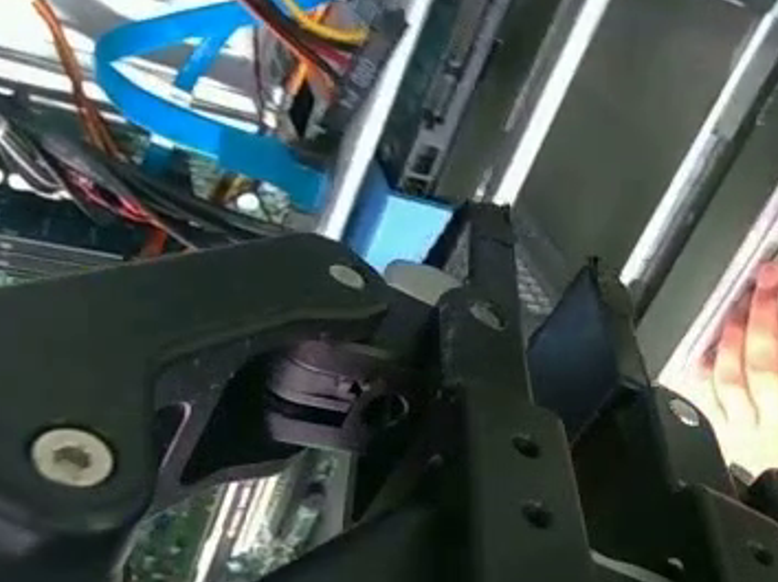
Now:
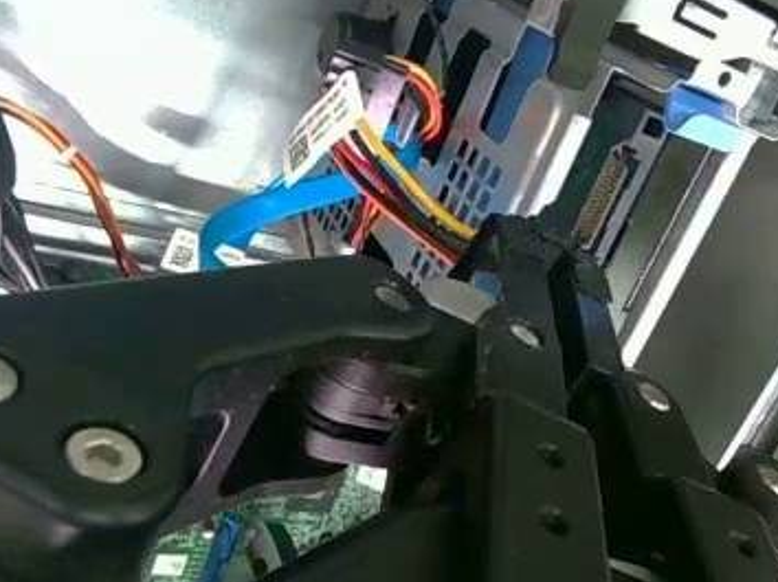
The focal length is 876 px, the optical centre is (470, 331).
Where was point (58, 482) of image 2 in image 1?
on the gripper
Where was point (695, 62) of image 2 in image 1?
out of view
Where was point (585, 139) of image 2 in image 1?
out of view
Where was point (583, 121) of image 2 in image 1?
out of view
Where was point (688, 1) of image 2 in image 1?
out of view
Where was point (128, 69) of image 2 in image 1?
out of view
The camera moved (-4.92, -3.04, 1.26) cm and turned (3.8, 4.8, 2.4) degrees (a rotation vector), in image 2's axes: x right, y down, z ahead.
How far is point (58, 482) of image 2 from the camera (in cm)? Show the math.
In image 1: it moves with the camera, so can't triangulate
Estimated depth ≈ 6.5 cm
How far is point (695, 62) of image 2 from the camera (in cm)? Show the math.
In image 1: out of view, so can't triangulate
Estimated depth ≈ 17.7 cm
